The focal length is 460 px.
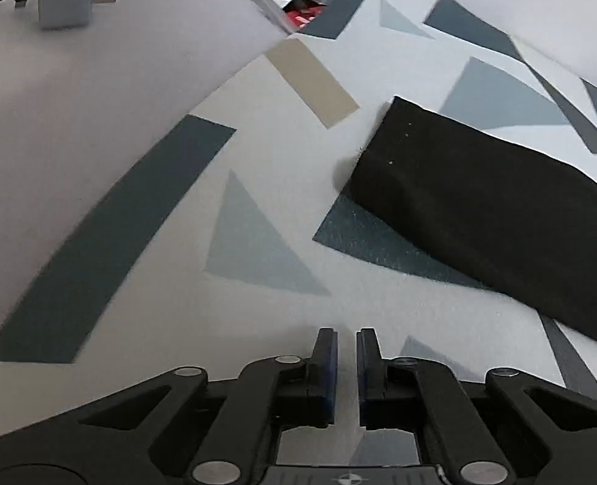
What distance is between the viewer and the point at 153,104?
20.8cm

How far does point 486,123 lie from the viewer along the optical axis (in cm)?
29.7

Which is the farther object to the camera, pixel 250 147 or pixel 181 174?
pixel 250 147

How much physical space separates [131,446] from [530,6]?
518 mm

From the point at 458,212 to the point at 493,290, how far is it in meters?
0.04

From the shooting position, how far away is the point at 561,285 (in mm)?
207

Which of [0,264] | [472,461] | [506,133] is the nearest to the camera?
[472,461]

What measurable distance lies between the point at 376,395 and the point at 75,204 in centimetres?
13.3

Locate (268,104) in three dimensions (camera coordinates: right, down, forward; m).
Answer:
(-0.018, -0.075, 0.243)

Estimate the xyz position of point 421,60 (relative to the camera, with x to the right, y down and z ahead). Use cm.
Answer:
(9.7, -14.7, 33.8)

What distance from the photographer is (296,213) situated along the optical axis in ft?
0.68

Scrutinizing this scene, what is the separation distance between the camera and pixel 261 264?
7.17 inches

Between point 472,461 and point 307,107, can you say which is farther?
point 307,107

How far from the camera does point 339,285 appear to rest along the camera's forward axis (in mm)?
186

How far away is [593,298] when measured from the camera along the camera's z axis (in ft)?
0.68

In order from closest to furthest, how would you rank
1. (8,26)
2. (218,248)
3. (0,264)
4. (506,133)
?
(0,264)
(218,248)
(8,26)
(506,133)

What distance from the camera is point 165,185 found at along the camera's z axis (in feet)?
0.60

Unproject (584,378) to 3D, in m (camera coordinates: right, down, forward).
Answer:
(0.131, 0.065, 0.176)

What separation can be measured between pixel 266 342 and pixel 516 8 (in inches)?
17.77

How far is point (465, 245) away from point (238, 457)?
0.17 m

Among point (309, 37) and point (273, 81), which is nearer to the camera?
point (273, 81)

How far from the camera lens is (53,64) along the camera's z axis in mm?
202

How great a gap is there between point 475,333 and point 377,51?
0.24 meters
